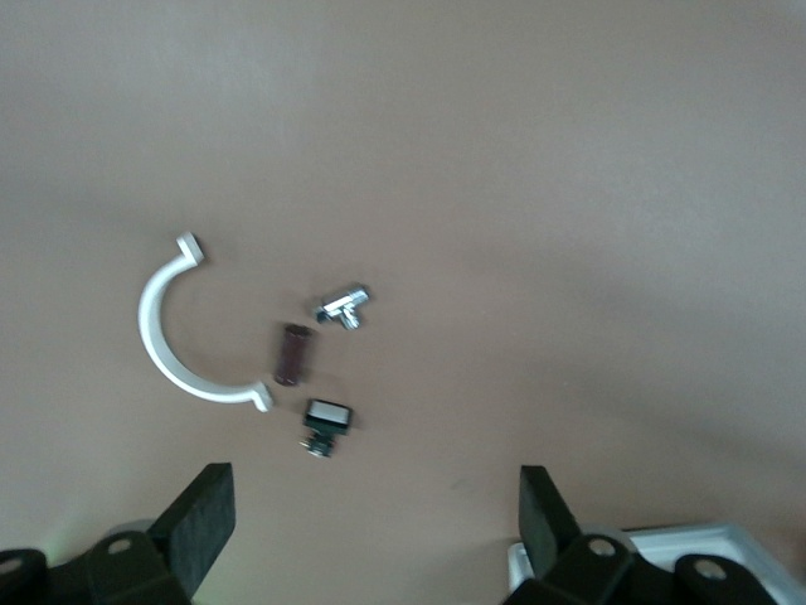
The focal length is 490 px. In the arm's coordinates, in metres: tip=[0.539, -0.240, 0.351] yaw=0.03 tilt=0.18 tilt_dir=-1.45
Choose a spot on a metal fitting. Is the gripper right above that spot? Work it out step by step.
Metal fitting: at (340, 305)
Where the gripper would land: (390, 277)
Gap right in the image ≈ -0.051 m
Gap up in the image ≈ -0.024 m
Image right, in the arm's axes = (cos(yaw), sin(yaw)) = (cos(0.03), sin(0.03)) = (1.000, 0.030)
Image up, in the arm's axes = (-sin(yaw), cos(yaw)) = (-0.030, 1.000)
Move = gap right · image right + gap up · image up = -0.051 · (1.000, 0.030) + (-0.024) · (-0.030, 1.000) = (-0.050, -0.026) m
Goal = tip + move = (0.539, -0.240) + (-0.050, -0.026) = (0.489, -0.266) m
Distance to move = √((-0.050)² + (-0.026)²) = 0.056 m
Lined up (within 0.02 m)? 0.056 ≥ 0.02, so no
